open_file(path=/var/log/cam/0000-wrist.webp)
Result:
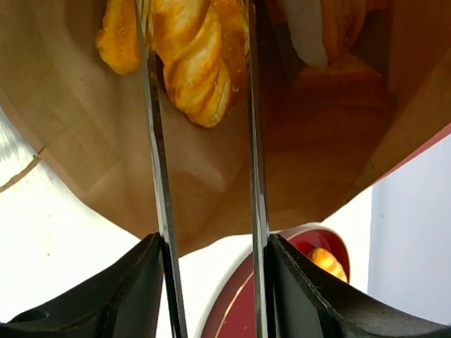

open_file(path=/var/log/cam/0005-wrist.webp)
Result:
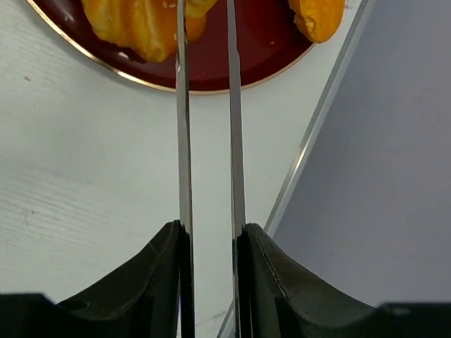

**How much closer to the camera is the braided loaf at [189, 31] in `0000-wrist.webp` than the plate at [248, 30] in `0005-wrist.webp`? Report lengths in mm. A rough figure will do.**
80

